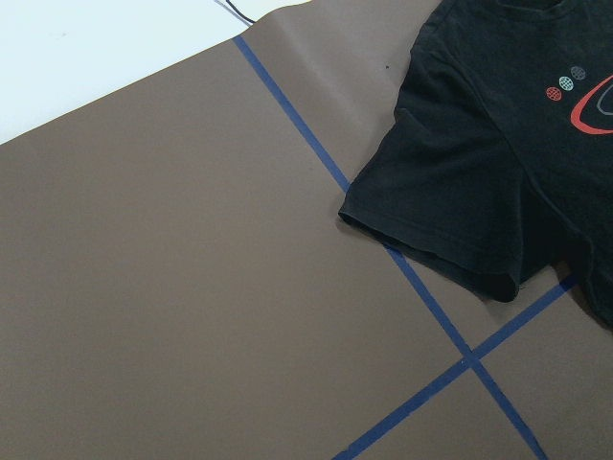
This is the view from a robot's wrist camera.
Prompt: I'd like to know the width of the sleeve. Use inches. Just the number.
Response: 7.4

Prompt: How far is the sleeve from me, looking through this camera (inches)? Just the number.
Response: 17.2

